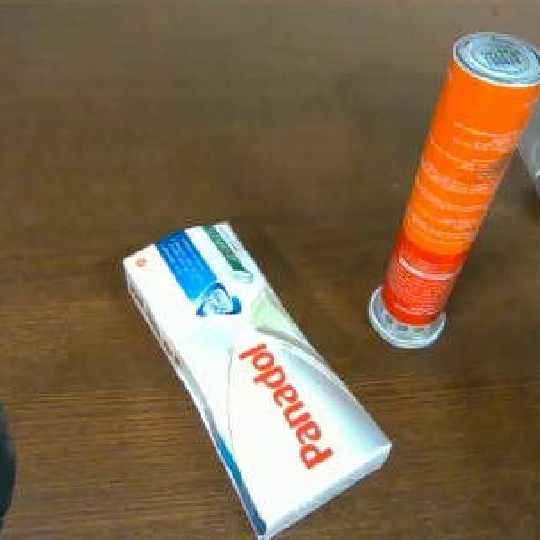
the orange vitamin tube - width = 2.6 cm.
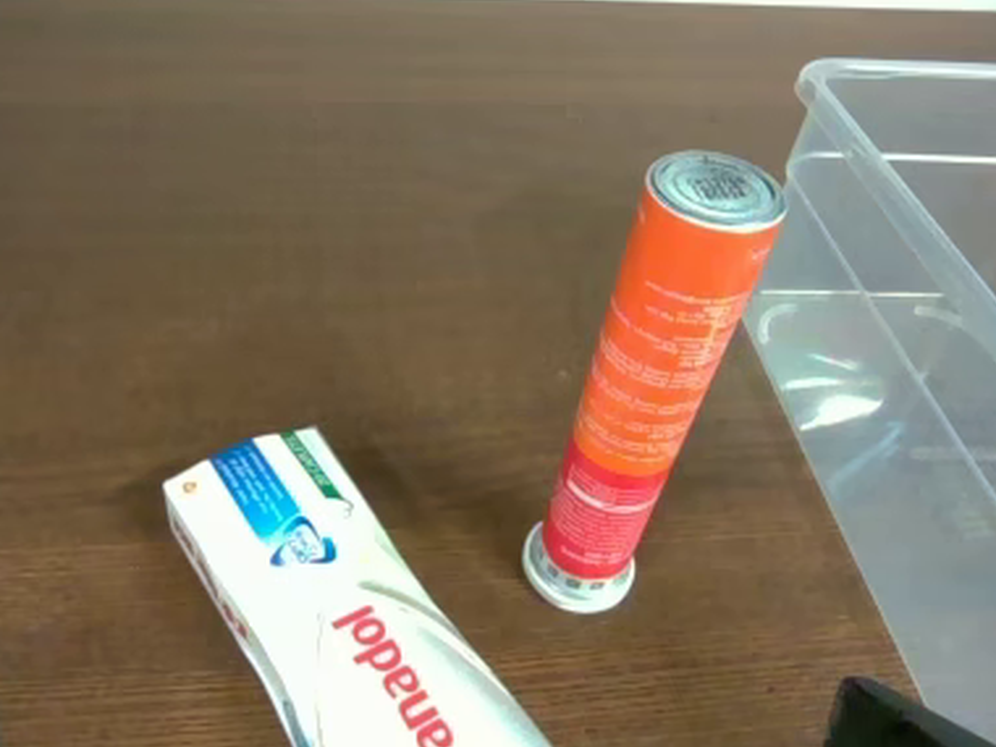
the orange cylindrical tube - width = 2.6 cm.
